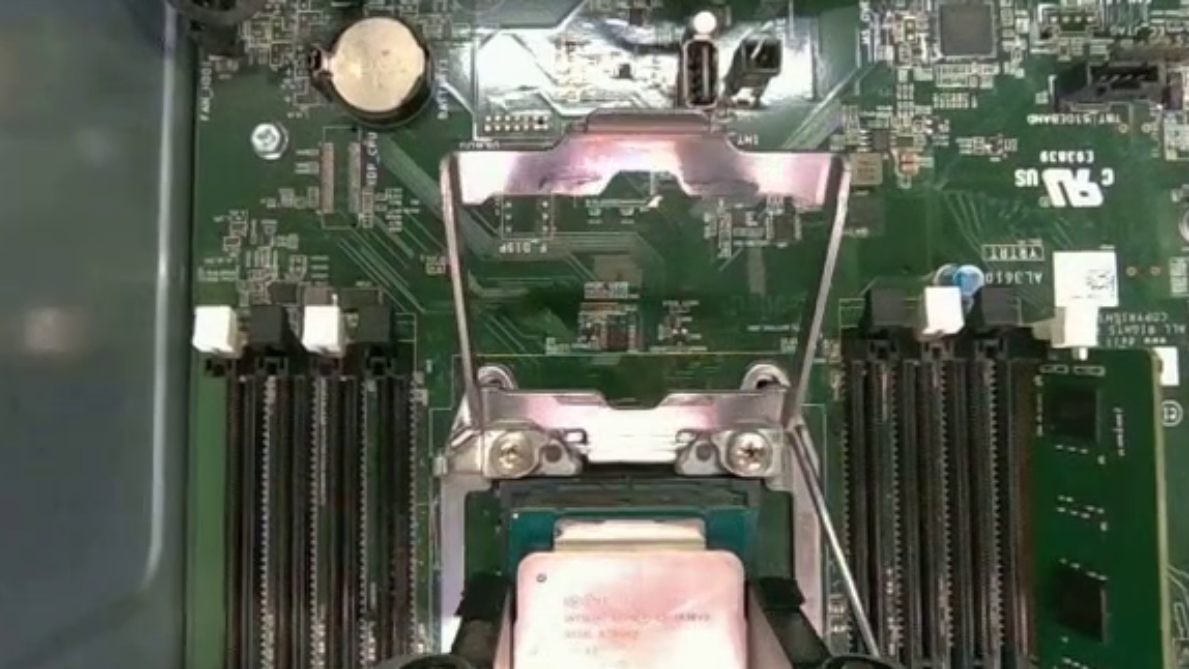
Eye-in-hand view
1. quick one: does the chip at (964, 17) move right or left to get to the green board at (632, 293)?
Left
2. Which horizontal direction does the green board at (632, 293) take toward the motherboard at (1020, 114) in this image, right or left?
Right
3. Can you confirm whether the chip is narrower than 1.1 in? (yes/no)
Yes
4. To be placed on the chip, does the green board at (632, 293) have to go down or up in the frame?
Up
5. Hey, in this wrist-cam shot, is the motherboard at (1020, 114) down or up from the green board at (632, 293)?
Up
